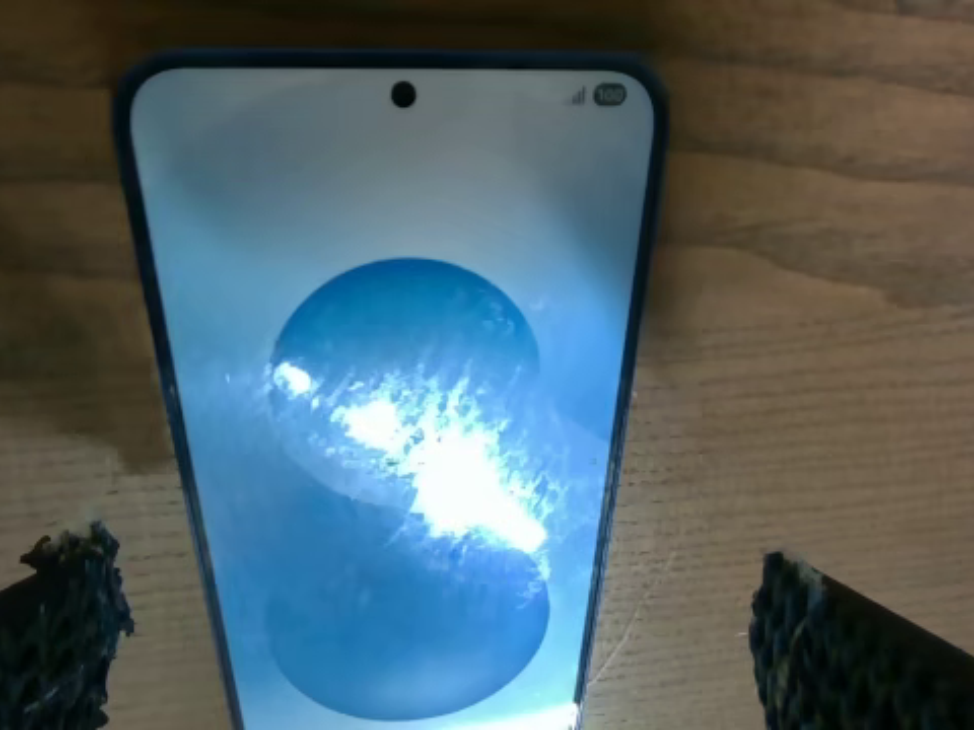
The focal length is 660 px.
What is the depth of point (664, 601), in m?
0.151
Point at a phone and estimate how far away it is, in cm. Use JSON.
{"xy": [390, 201], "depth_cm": 9.6}
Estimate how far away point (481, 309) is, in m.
0.104
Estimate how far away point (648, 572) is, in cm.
14.7
